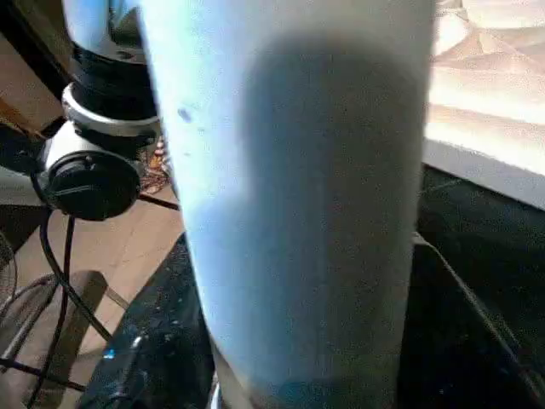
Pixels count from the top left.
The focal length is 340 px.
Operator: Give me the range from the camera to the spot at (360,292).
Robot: The spot at (360,292) has a depth from the camera of 6.0 cm.
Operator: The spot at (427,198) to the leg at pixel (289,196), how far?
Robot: The Euclidean distance from the spot at (427,198) to the leg at pixel (289,196) measures 31.3 cm.
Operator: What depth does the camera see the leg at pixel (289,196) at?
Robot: In this image, the depth of the leg at pixel (289,196) is roughly 5.1 cm.
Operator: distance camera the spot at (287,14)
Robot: The spot at (287,14) sits 4.2 cm from the camera.
